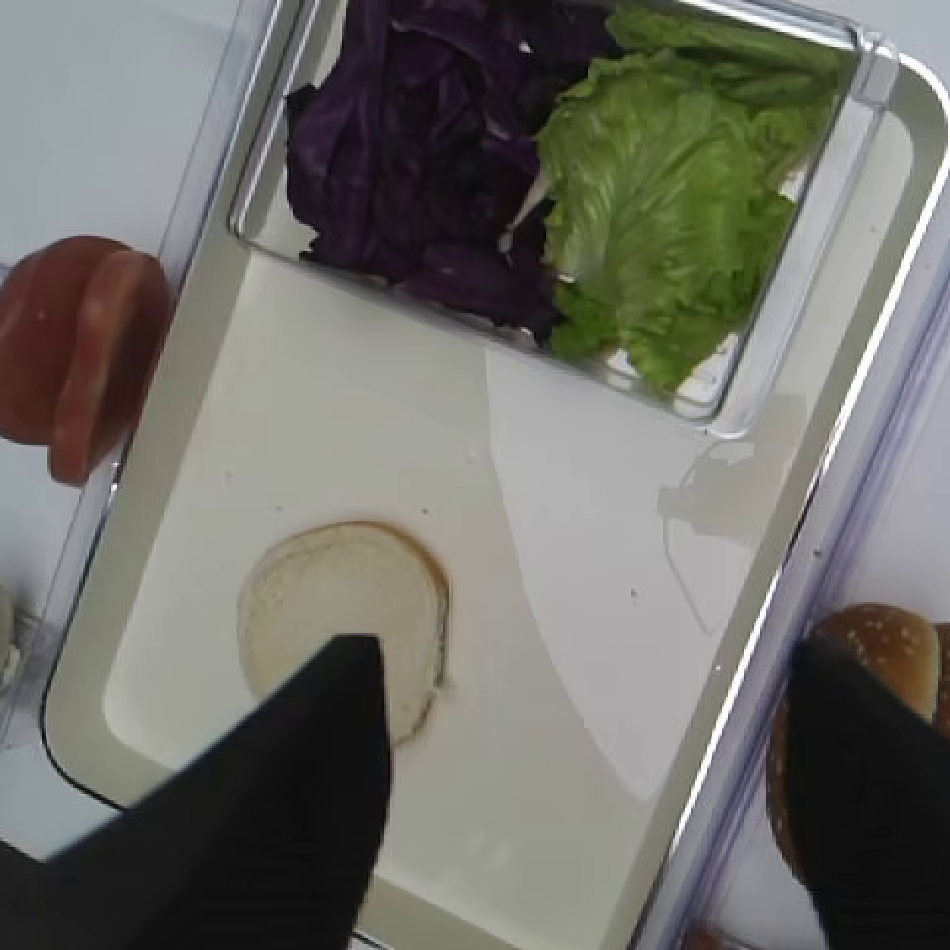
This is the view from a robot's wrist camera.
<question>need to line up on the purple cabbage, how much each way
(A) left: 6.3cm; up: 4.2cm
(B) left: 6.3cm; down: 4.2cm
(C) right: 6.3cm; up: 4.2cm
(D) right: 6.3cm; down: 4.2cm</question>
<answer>(A)</answer>
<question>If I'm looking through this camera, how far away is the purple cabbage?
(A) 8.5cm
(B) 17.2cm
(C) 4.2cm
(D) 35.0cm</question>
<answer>(D)</answer>
